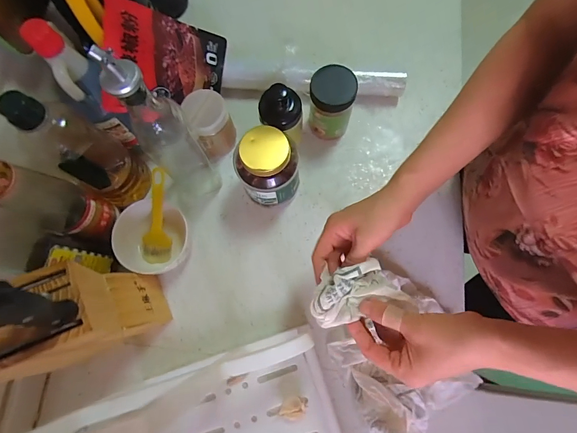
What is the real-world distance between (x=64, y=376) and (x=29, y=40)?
17.07 inches

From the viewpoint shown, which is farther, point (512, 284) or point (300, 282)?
point (300, 282)

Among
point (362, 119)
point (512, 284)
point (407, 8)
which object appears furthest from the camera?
point (407, 8)

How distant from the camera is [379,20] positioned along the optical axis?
3.072ft

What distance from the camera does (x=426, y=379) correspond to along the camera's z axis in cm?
28.5

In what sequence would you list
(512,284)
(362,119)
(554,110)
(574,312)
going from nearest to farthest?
1. (554,110)
2. (574,312)
3. (512,284)
4. (362,119)

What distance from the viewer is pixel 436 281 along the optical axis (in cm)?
48.0

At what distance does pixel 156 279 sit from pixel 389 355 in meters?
0.337

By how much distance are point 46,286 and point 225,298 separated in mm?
233

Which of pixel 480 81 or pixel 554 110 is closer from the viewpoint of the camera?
pixel 554 110

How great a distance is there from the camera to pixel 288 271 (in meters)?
0.492

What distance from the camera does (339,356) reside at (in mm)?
456

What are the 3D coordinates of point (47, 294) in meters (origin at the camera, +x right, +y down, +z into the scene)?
(-0.218, 0.070, 0.297)

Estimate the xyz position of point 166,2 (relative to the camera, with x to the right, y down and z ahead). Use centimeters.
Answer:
(-20.8, -36.4, 55.9)

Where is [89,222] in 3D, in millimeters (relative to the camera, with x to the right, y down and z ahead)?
(-261, 8, 432)

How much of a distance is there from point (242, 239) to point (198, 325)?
0.138m

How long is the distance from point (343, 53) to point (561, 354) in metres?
0.911

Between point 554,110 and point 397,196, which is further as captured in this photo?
point 397,196

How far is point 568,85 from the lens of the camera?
247mm

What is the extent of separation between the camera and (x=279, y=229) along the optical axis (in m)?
0.504

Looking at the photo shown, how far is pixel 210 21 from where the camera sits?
0.726 meters

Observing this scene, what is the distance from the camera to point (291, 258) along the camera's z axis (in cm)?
49.5

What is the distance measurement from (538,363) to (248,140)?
359 millimetres
